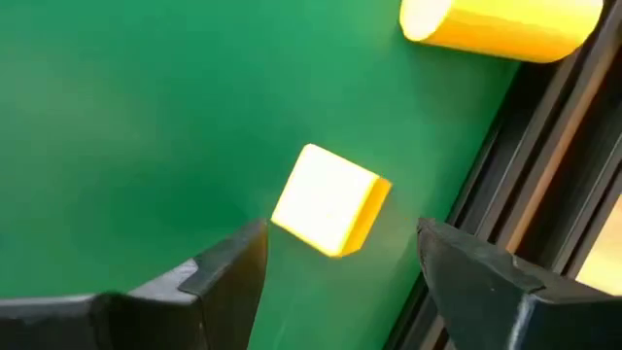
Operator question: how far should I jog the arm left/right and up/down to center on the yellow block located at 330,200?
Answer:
0.6 cm to the left, 0.9 cm up
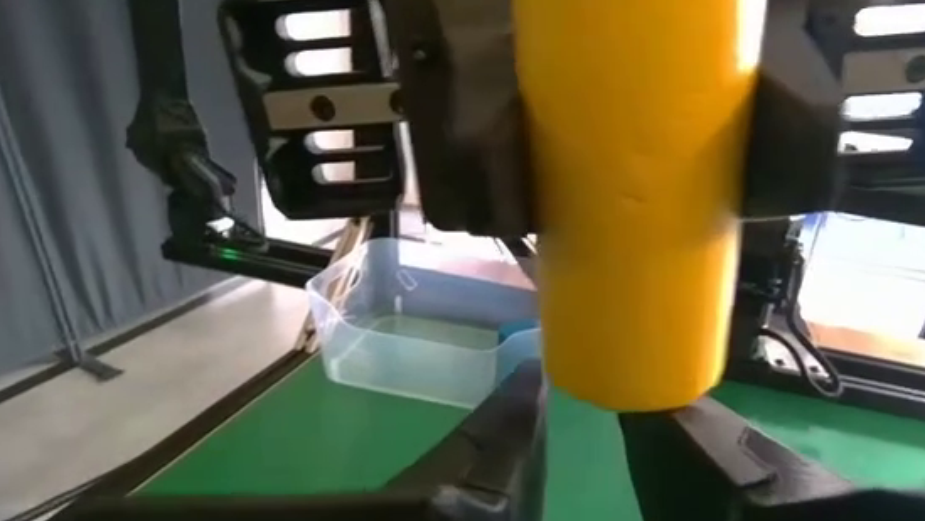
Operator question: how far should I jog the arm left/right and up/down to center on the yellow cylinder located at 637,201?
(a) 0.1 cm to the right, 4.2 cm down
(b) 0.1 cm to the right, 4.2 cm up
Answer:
b
